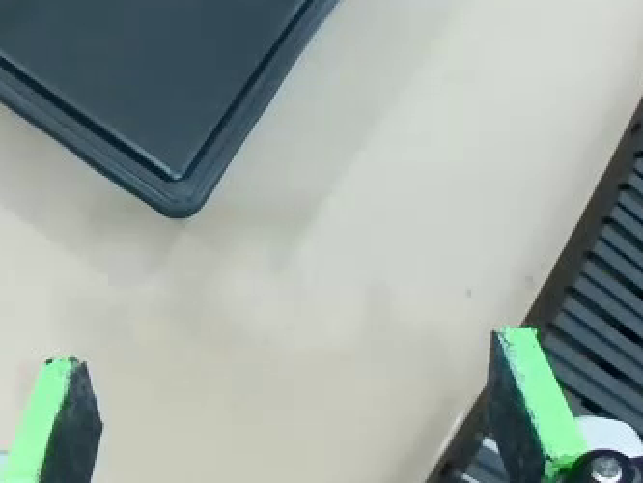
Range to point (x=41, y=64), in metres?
0.235 metres

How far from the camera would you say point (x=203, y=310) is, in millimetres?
248 millimetres

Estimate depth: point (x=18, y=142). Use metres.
0.237 metres

